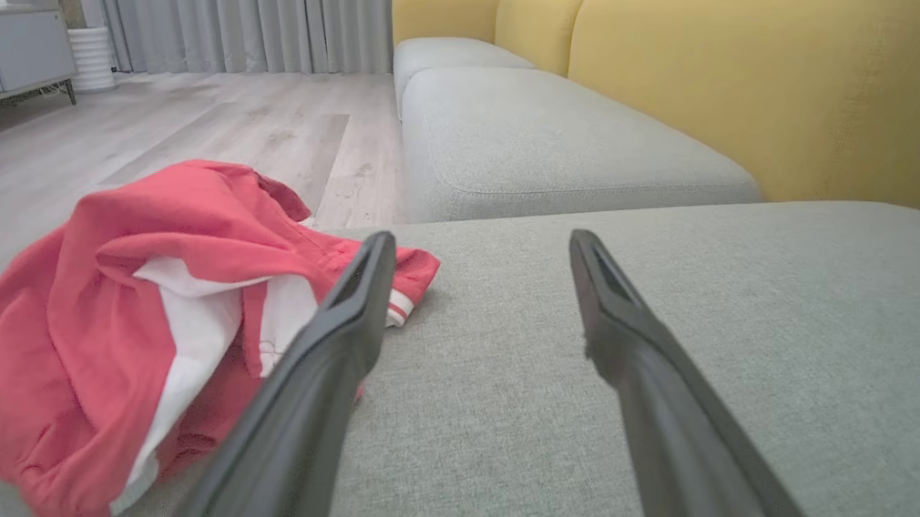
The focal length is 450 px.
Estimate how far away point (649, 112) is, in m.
1.12
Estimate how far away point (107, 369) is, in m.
0.19
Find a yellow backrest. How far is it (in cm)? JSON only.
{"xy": [818, 65], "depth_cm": 67.7}
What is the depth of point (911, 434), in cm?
22.9
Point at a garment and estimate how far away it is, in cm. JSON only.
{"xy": [149, 309], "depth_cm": 19.4}
